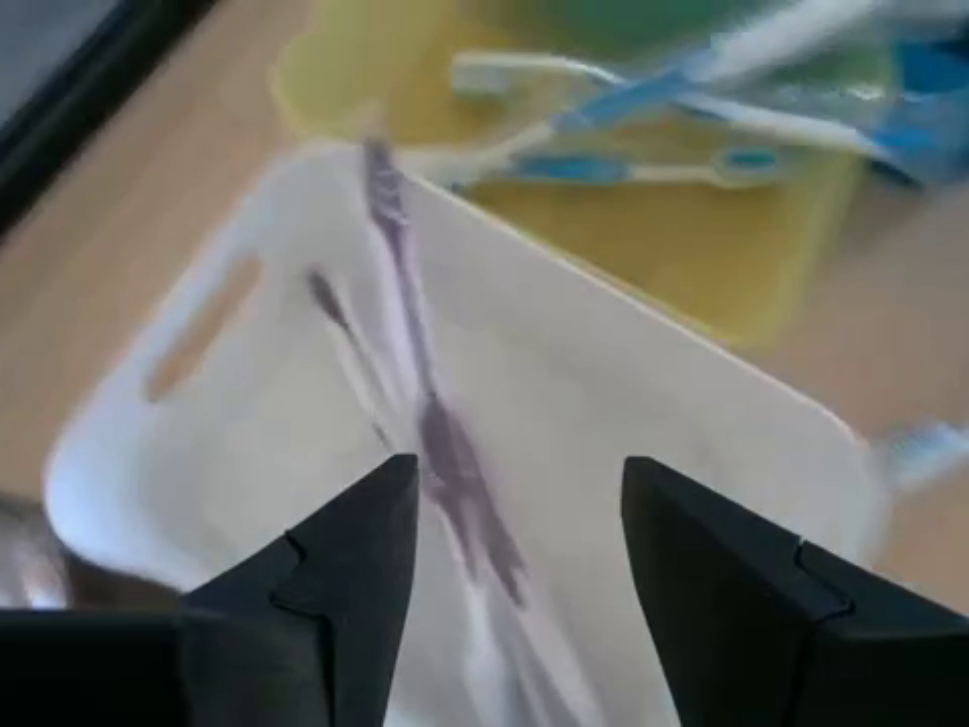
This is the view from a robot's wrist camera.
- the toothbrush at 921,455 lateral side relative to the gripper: Right.
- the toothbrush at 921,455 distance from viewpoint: 244 mm.
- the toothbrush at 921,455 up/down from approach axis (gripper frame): Down: 58 mm.
